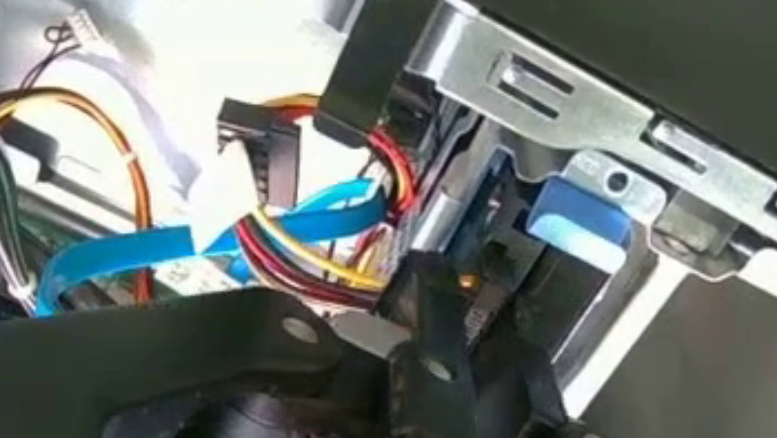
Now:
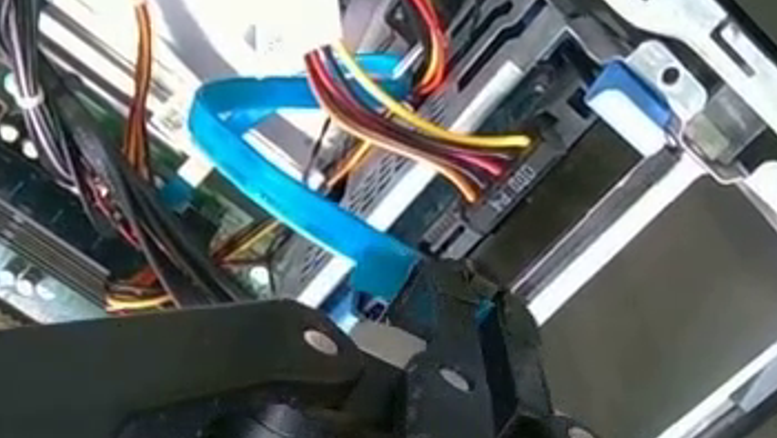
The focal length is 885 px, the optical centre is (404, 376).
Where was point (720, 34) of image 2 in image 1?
[652, 135]
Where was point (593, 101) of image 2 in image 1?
[535, 227]
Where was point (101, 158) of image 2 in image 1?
hidden
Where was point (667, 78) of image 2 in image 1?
[613, 185]
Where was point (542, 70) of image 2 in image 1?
[486, 191]
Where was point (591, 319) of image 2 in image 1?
[651, 393]
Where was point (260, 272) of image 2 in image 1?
hidden
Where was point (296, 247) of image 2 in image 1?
hidden
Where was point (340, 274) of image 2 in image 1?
out of view
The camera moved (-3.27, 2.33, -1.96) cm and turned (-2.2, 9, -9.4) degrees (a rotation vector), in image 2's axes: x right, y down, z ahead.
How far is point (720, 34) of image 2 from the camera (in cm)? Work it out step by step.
Same point in image 1: (652, 135)
Lens distortion: small
Corrected for the turn = (652, 135) rotated by (2.2, -9, 9.4) degrees = (547, 139)
Disparity in x = 547 − 720 = -173 px
Pixels from centre = 547 − 404 = 143 px
Depth = (focal length × move right − pixels from centre × move ahead) / disparity = (885 × (-3.27) − 143 × (-1.96)) / (-173) = (-2893.95 − (-280.28)) / (-173) = -2613.67 / (-173) = 15.1 cm
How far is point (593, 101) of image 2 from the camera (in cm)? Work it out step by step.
Same point in image 1: (535, 227)
Lens distortion: small
Corrected for the turn = (535, 227) rotated by (2.2, -9, 9.4) degrees = (421, 206)
Disparity in x = 421 − 593 = -172 px
Pixels from centre = 421 − 404 = 17 px
Depth = (focal length × move right − pixels from centre × move ahead) / disparity = (885 × (-3.27) − 17 × (-1.96)) / (-172) = (-2893.95 − (-33.32)) / (-172) = -2860.63 / (-172) = 16.6 cm
